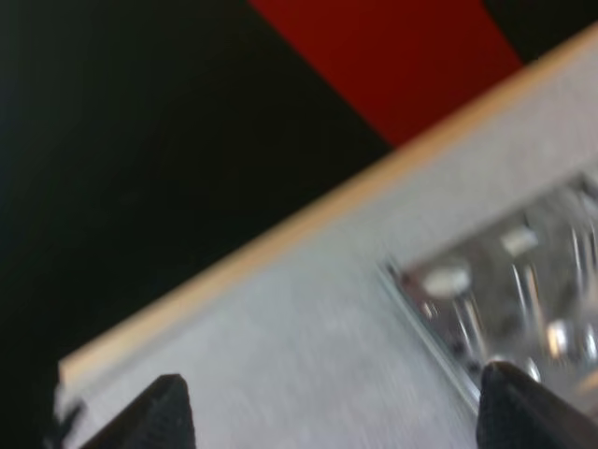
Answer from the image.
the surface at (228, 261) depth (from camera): 77.4 cm
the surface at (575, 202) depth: 53.5 cm
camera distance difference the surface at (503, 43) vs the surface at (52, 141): 15.3 cm
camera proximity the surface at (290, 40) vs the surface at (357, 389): the surface at (357, 389)
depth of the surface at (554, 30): 112.5 cm
